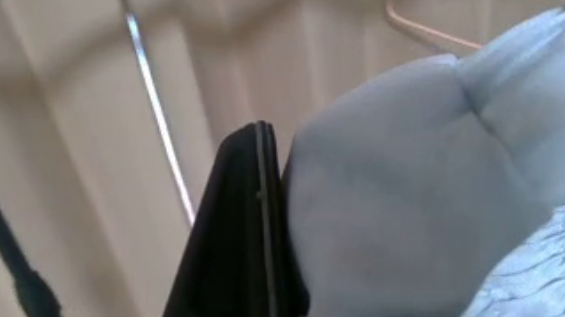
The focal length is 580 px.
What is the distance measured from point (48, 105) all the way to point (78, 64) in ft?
0.262

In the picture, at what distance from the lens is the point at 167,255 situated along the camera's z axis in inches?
31.35

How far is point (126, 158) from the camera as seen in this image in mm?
689

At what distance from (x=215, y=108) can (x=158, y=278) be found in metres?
0.295

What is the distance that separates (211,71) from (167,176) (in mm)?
135

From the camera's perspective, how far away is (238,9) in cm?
65.7

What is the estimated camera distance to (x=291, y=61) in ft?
2.263

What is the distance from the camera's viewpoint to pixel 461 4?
0.693 metres

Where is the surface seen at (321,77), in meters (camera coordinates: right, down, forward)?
(0.045, -0.098, 0.710)

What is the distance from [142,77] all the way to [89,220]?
0.843 feet

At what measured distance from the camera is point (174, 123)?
64.5 centimetres

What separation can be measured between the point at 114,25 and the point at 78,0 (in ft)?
0.135

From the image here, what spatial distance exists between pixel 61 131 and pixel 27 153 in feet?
0.152

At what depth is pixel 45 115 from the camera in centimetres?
66.9

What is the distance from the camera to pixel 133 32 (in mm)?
580

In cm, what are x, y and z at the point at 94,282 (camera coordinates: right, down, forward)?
(-27.1, 17.8, 81.9)

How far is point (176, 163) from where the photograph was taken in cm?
67.9

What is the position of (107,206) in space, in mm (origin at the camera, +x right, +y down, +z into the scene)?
(-231, 62, 750)
